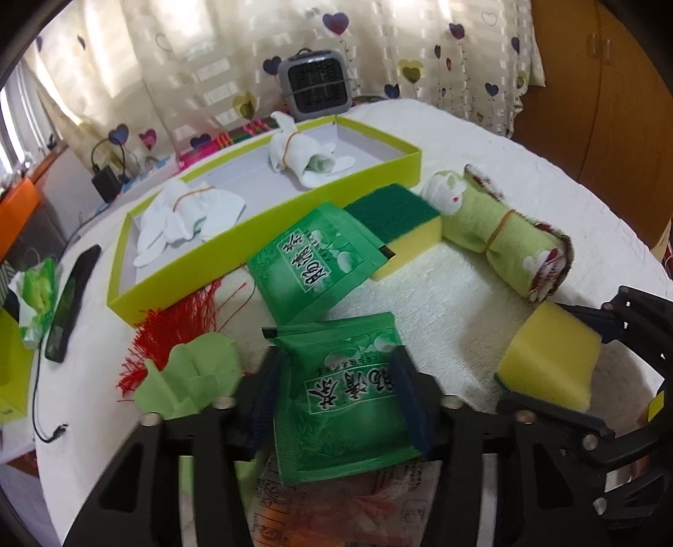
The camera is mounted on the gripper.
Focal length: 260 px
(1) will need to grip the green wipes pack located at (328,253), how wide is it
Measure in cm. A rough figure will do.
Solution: 7 centimeters
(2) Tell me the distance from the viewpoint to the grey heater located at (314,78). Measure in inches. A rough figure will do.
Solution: 13 inches
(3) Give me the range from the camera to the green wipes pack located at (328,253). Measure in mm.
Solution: 144 millimeters
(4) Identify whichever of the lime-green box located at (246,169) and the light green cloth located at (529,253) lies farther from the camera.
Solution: the lime-green box
